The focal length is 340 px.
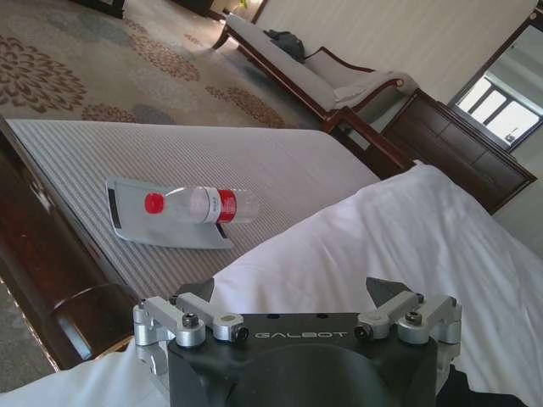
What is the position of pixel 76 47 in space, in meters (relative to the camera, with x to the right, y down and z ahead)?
(-1.078, -0.880, 1.821)

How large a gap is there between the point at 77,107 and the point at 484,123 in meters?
3.19

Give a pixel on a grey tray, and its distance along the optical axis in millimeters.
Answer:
[165, 231], 516 millimeters

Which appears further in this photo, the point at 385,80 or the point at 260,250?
the point at 385,80

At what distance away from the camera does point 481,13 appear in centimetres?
289.6

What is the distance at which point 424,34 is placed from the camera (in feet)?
10.27

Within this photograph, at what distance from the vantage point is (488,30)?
113.86 inches

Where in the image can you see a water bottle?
(197, 204)

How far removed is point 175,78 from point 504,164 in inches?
101.87

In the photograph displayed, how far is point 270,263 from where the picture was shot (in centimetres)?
32.9

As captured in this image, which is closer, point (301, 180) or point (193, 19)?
point (301, 180)

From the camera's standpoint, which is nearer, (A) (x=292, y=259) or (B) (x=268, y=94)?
(A) (x=292, y=259)

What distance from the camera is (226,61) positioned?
334.9 cm

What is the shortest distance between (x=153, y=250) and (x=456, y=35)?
11.558 feet

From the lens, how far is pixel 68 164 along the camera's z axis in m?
0.52

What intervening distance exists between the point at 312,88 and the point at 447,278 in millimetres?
2808

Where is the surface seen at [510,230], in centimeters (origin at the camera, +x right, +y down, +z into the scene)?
(218.9, 20.5, 306.5)

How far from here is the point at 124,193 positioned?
0.53 meters

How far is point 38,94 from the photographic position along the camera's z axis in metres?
1.36
